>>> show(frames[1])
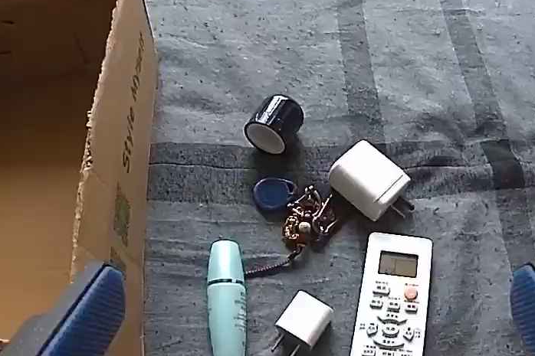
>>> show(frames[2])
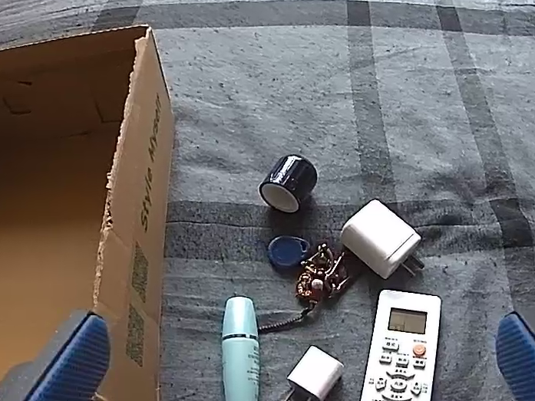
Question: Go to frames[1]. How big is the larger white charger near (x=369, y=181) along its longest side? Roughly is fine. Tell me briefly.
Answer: Best guess, 69 millimetres.

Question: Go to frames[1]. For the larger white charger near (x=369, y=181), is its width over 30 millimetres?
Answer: yes

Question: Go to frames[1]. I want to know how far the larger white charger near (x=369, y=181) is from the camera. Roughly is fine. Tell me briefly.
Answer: The depth is 346 millimetres.

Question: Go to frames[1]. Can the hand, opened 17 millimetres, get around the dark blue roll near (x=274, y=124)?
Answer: no

